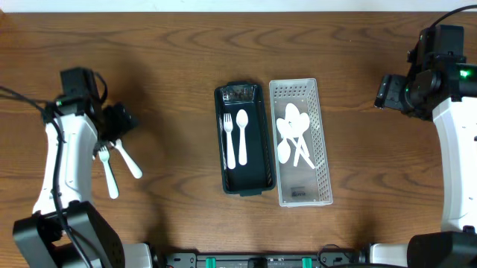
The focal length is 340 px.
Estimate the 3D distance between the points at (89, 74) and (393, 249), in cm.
64.7
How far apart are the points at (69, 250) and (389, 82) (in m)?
0.611
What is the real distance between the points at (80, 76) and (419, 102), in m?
0.599
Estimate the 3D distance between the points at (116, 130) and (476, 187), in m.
0.649
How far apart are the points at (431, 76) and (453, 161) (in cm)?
12.3
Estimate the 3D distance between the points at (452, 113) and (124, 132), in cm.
61.5
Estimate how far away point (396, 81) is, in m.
0.649
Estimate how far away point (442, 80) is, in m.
0.471
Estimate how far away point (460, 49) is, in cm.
52.0
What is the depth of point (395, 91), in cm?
64.9
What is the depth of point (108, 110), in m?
0.747
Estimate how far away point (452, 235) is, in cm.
39.3
